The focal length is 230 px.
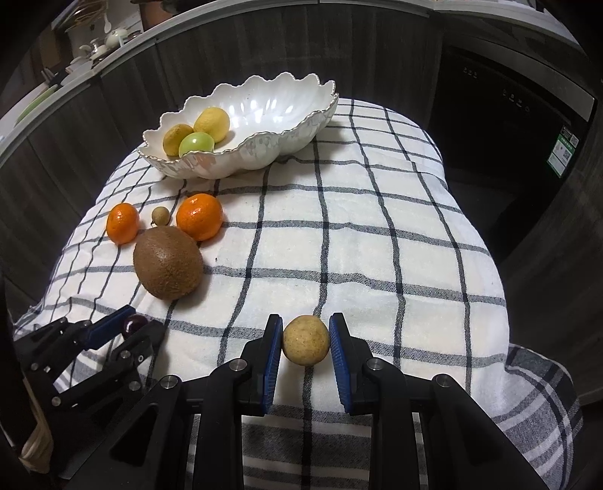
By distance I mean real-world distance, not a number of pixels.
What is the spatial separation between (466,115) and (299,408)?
77.6cm

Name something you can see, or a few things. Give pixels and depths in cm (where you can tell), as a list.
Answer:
- checked cloth (377, 245): 19.0 cm
- small tan round fruit (305, 340): 10.1 cm
- green apple (196, 144): 23.5 cm
- dark appliance (501, 143)
- white scalloped bowl (286, 112): 33.1 cm

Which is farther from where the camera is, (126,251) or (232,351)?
(126,251)

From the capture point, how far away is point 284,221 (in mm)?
214

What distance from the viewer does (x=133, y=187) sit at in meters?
0.283

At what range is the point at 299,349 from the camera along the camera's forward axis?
0.100 metres

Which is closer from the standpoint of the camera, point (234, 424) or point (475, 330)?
point (234, 424)

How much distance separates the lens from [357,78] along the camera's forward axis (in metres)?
0.609

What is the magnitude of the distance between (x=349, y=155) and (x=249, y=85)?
260 millimetres

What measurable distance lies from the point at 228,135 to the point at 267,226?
0.209 metres

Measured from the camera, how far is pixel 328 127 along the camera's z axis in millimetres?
312

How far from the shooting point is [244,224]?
21.7 cm

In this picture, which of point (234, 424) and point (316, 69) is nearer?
point (234, 424)

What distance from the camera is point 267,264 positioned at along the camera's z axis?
0.616 ft

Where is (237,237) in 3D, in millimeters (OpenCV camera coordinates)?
(-62, -20, 207)

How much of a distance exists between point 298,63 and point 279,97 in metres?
0.450

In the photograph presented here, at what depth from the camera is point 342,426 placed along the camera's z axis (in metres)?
0.116

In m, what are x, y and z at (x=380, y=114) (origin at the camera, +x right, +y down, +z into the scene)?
(0.132, -0.254, 0.337)
